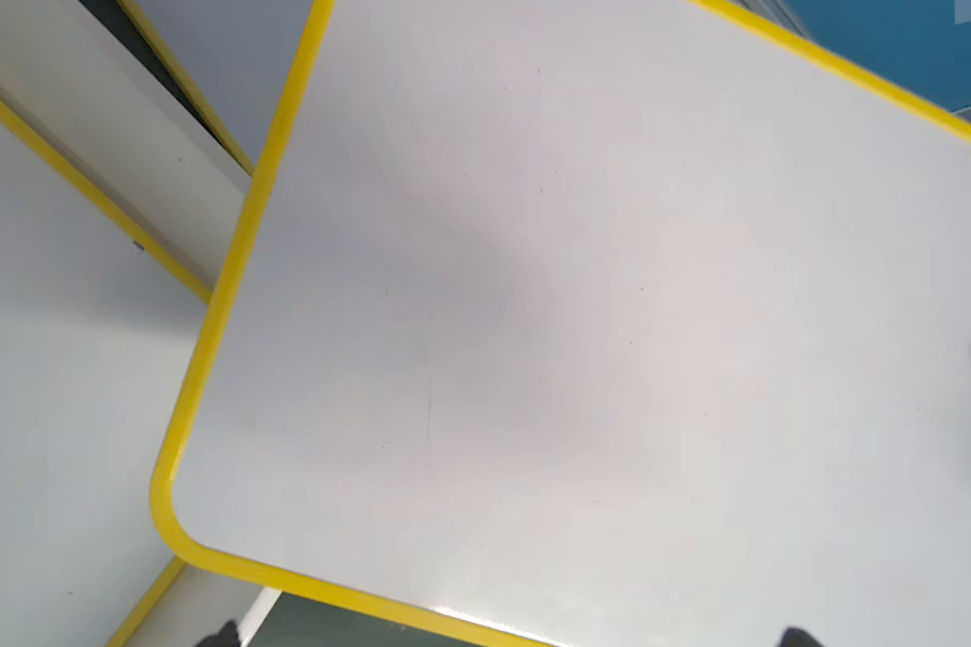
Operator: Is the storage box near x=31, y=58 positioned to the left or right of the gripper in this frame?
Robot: Left.
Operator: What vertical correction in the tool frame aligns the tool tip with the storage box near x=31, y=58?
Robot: 7.9 centimeters up.
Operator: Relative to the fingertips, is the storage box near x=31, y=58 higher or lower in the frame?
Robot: Higher.
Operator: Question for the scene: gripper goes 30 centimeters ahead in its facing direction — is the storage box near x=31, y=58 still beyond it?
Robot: Nope.
